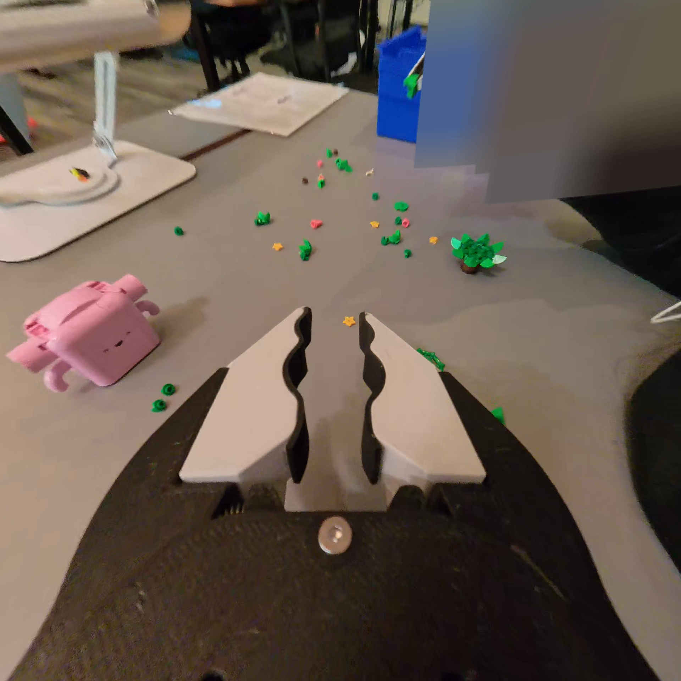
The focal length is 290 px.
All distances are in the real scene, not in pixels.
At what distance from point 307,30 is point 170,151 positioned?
7.802 ft

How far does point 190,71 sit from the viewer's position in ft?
10.163

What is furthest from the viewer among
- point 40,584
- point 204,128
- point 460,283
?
point 204,128

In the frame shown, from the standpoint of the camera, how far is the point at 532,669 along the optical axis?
3.7 cm

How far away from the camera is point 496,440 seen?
0.234 feet

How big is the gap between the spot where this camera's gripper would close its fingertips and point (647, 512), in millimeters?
197

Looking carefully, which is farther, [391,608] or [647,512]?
[647,512]

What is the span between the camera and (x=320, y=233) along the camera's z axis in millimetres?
303

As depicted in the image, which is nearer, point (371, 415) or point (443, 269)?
point (371, 415)

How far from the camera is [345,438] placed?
0.582ft

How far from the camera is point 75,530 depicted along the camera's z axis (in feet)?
0.472

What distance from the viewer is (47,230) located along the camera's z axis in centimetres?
27.8

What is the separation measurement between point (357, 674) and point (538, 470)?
0.173 feet

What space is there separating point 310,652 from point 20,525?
0.644 ft

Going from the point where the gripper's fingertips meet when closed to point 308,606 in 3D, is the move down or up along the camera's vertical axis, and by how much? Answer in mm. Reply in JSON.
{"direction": "down", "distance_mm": 54}

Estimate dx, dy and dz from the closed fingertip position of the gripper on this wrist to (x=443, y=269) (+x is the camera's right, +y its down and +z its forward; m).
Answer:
(0.100, -0.054, 0.124)

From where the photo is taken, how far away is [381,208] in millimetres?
336

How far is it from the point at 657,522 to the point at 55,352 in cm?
33.3

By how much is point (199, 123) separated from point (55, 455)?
0.518 m

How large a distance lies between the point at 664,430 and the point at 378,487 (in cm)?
16.8

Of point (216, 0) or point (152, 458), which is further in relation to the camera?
point (216, 0)

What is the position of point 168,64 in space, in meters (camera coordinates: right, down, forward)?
(-1.953, -3.137, 3.246)

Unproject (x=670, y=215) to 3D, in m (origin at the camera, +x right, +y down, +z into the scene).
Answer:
(0.251, -0.095, 0.217)

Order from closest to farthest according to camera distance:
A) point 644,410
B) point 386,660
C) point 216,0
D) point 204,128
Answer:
1. point 386,660
2. point 644,410
3. point 204,128
4. point 216,0

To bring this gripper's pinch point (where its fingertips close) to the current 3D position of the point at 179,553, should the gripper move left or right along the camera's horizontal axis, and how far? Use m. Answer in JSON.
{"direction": "left", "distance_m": 0.027}

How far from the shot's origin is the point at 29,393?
185 millimetres

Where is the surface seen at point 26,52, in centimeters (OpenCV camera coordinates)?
(-21.8, -20.0, 19.8)
